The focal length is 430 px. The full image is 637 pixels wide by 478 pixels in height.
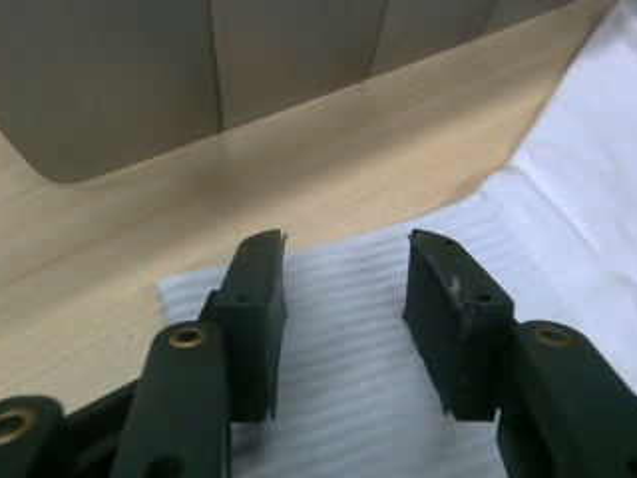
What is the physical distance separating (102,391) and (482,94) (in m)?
0.160

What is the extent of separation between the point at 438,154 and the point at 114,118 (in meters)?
0.102

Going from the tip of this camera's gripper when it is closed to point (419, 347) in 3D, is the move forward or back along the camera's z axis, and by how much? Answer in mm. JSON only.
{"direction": "back", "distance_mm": 25}

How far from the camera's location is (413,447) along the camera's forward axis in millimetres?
82

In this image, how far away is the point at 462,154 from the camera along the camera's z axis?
5.86 inches

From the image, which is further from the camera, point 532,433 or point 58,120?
point 58,120

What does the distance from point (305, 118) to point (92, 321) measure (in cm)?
9.3

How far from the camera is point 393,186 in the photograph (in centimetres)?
13.9

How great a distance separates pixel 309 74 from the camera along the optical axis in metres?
0.142

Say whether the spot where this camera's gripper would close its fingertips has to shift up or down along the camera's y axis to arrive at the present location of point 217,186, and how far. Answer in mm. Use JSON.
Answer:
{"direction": "up", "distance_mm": 24}

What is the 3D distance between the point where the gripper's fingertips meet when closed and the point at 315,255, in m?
0.010

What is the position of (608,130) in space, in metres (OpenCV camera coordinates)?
(0.107, -0.040, 0.162)

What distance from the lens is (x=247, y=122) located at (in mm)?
146

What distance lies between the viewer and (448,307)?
75 mm

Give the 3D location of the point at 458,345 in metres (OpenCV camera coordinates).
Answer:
(0.023, 0.018, 0.072)

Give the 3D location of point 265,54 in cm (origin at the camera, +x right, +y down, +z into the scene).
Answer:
(-1.5, -5.4, 12.5)

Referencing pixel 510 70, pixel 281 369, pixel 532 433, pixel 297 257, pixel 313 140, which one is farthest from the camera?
pixel 510 70

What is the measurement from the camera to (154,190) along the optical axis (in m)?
0.129

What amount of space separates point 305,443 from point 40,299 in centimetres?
7.8

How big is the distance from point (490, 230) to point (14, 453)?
114 millimetres

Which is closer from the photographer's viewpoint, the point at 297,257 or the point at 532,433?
the point at 532,433

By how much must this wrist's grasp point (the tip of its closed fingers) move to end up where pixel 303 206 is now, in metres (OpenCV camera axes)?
(-0.011, -0.017, 0.018)

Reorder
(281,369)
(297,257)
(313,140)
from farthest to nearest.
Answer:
(313,140) > (297,257) > (281,369)

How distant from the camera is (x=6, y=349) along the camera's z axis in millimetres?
101

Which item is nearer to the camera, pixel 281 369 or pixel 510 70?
pixel 281 369

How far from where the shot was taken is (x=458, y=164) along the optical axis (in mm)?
146

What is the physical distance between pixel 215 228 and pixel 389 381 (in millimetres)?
66
